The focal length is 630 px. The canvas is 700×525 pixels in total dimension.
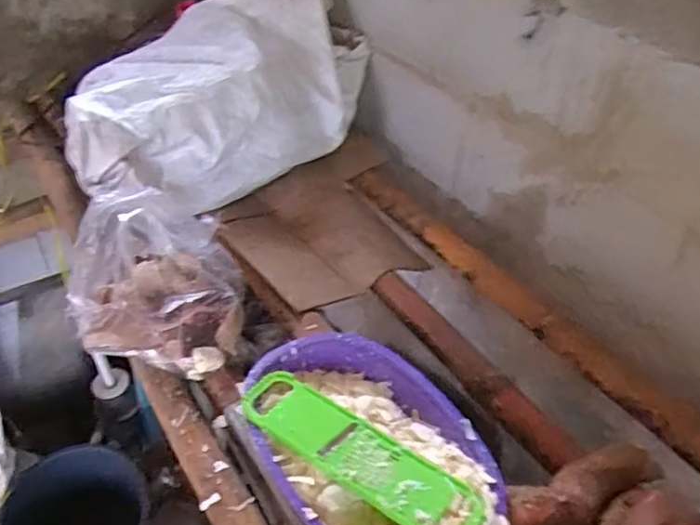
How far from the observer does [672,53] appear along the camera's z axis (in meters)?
0.807

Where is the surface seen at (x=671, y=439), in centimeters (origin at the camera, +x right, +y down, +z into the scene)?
(40.4, 22.3, 83.8)

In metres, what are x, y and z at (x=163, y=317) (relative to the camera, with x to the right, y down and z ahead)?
(-0.233, 0.068, 0.772)

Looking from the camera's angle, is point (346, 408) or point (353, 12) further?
point (353, 12)

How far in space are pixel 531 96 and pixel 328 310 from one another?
1.534ft

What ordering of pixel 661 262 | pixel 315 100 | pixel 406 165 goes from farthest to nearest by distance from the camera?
pixel 406 165
pixel 315 100
pixel 661 262

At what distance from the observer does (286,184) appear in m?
1.145

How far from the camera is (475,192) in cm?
118.6

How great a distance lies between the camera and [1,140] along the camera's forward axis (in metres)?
1.310

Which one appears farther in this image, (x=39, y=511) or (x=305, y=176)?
(x=39, y=511)

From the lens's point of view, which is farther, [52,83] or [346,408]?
[52,83]

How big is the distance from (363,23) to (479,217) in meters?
0.474

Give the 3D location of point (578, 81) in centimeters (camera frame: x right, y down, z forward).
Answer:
(32.6, -26.0, 93.1)

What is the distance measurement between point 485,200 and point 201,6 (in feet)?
2.241

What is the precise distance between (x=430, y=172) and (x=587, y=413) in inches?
20.60

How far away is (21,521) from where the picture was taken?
132.7 cm

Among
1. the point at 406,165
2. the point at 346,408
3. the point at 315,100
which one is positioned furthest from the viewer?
the point at 406,165

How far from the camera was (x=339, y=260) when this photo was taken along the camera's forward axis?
1026 millimetres

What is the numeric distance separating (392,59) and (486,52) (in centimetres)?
20.2

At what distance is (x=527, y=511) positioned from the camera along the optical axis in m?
0.662

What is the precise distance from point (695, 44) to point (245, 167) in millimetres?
665

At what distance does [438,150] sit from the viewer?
4.006ft

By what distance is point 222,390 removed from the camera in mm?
799
